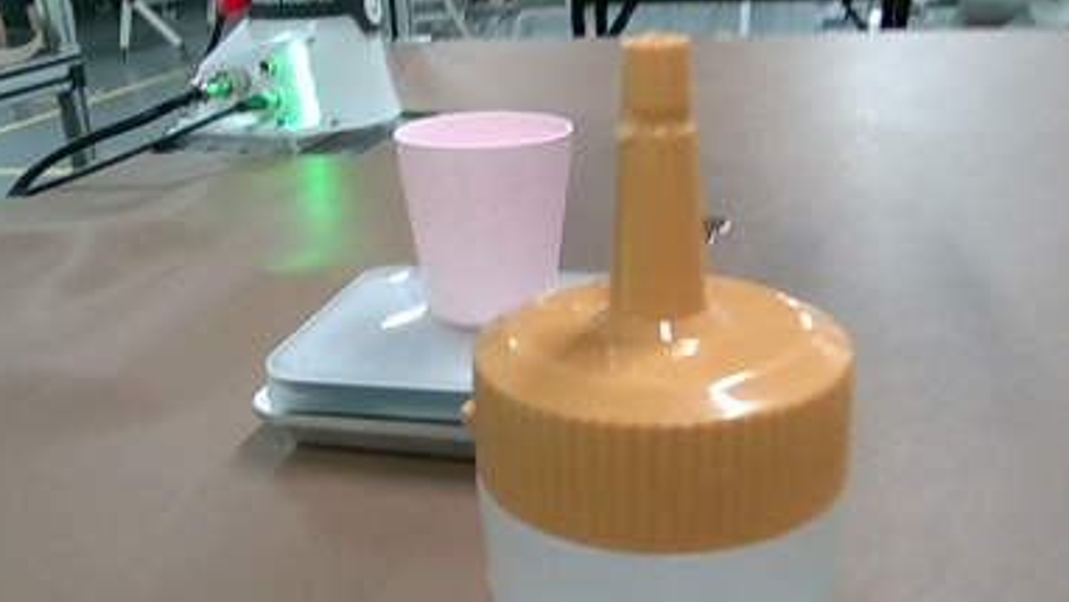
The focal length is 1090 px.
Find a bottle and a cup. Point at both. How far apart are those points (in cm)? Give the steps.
Bottle: at (661, 410), depth ≈ 12.8 cm
Cup: at (485, 175), depth ≈ 43.8 cm
Gap across the image ≈ 8.7 cm
Depth gap = 43.8 − 12.8 = 31.0 cm
Total distance = √(gap across the image² + depth gap²) = √(8.7² + 31.0²) = 32.2 cm
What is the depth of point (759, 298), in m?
0.152
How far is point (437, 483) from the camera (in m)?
0.431
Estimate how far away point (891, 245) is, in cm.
67.8
